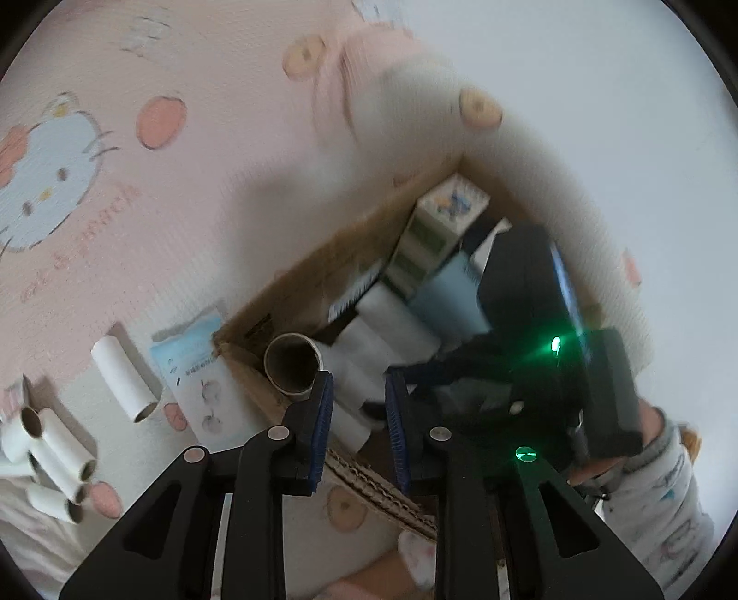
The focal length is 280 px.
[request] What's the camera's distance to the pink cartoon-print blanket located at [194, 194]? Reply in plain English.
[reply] The camera is separated from the pink cartoon-print blanket located at [194, 194] by 0.288 metres.
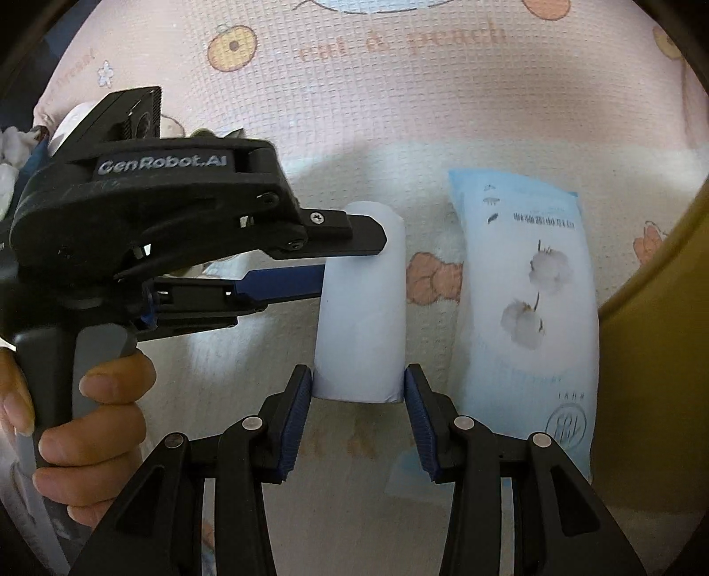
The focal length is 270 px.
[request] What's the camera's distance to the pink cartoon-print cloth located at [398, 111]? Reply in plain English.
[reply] The camera is separated from the pink cartoon-print cloth located at [398, 111] by 0.225 metres.
